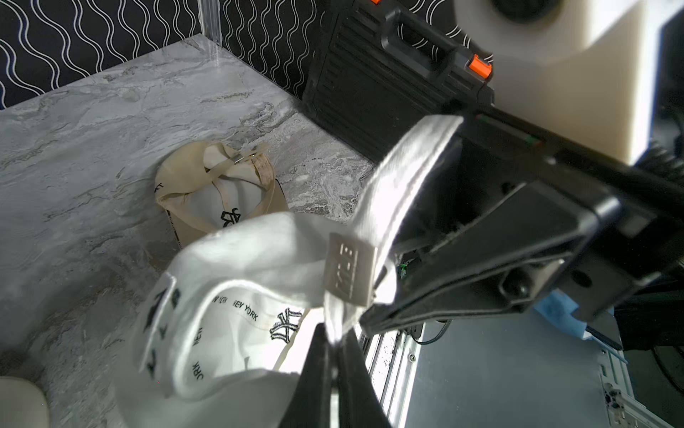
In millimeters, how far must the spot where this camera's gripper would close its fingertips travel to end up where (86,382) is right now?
377

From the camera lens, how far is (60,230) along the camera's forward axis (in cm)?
34.1

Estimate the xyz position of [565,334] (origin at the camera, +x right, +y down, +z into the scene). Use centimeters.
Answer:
(51.9, 28.1, 54.2)

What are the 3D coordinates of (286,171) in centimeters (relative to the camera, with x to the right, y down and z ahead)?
(-10.9, -6.3, 51.9)

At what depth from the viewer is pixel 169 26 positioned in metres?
0.59

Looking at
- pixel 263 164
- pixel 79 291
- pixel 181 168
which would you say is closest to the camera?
pixel 79 291

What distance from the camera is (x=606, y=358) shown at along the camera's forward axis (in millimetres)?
544

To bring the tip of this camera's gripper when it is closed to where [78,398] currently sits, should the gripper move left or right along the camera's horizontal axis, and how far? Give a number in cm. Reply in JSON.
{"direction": "left", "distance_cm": 29.4}

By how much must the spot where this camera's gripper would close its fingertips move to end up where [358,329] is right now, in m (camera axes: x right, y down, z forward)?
(0.035, 0.139, 0.286)

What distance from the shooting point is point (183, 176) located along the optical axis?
397mm

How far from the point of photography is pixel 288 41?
619 mm

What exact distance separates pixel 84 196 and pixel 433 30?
2.050 feet

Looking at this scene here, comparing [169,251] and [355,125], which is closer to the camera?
[169,251]

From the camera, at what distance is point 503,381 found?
439mm

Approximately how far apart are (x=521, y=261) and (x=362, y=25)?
46.7cm

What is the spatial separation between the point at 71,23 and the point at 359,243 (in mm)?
683

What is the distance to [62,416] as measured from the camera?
0.26 meters

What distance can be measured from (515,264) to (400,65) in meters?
0.44

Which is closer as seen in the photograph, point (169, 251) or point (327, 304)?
point (327, 304)

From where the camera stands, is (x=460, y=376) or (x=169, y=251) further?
(x=460, y=376)

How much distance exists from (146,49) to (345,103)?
0.49 meters

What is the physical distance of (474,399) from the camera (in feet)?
1.34

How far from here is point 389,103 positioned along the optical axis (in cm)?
49.1

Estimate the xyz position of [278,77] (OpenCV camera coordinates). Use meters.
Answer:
(-0.171, -0.346, 0.707)

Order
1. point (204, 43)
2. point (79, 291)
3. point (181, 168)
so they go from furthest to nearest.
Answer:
point (204, 43) > point (181, 168) > point (79, 291)

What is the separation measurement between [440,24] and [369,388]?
0.54 meters

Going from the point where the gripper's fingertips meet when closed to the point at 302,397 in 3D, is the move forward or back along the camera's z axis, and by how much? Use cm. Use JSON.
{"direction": "back", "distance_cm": 3.4}
